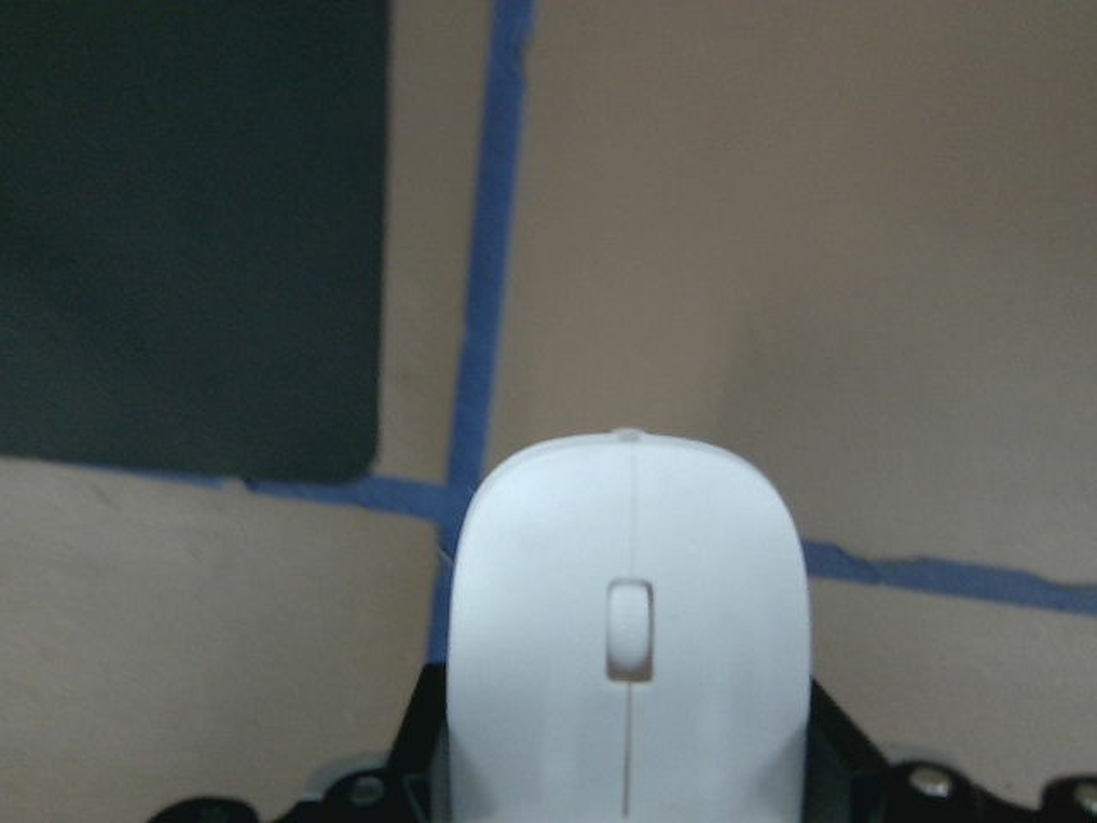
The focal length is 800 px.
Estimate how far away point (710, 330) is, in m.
0.210
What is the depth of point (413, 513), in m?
0.219
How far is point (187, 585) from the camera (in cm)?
22.4
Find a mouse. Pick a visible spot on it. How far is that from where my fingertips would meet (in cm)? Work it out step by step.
Where the fingertips would meet: pixel (610, 698), depth: about 16.0 cm
Mouse: pixel (629, 659), depth: about 13.2 cm
Forward = object depth - fingertip depth = 13.2 - 16.0 = -2.8 cm
Right of the fingertips: about 0.1 cm
Down from the fingertips: about -1.7 cm
Straight-line distance = sqrt(forward^2 + right^2 + down^2) = sqrt((-2.8)^2 + 0.1^2 + (-1.7)^2) = 3.3 cm
